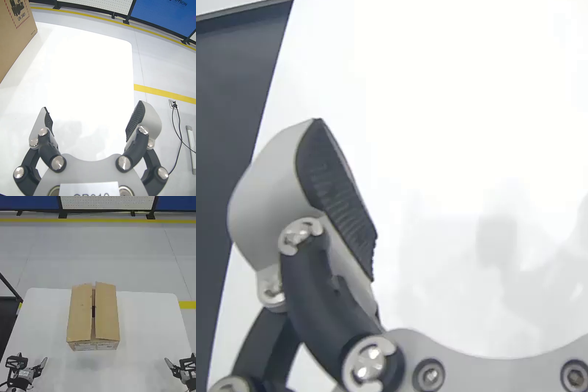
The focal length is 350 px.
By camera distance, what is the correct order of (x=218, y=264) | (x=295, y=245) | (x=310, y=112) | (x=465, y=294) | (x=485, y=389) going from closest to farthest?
1. (x=485, y=389)
2. (x=295, y=245)
3. (x=465, y=294)
4. (x=310, y=112)
5. (x=218, y=264)

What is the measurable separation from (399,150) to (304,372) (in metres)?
0.145

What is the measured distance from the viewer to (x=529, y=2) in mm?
256

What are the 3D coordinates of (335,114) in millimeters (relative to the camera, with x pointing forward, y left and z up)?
(297, 45, 65)

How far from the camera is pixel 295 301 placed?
0.085m

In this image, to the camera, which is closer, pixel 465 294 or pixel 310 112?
pixel 465 294

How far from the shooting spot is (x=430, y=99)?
0.267 m

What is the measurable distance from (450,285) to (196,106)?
2.088 ft

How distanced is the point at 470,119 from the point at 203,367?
0.471 m

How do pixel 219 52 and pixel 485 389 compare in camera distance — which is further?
pixel 219 52

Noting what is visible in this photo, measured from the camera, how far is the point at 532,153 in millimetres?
222

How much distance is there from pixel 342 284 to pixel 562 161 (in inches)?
6.88

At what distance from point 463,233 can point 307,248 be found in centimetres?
14.9

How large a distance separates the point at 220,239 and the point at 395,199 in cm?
40.4

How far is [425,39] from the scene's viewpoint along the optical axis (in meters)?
0.286

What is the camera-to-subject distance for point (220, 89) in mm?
688

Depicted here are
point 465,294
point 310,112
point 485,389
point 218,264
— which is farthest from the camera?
point 218,264

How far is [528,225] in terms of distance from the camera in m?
0.211

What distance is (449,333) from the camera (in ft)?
0.700

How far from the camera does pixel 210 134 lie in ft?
2.160

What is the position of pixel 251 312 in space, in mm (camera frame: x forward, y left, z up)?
(270, 86, -72)

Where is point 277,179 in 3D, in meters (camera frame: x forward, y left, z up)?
(0.101, 0.028, 0.005)

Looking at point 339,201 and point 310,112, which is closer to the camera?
point 339,201
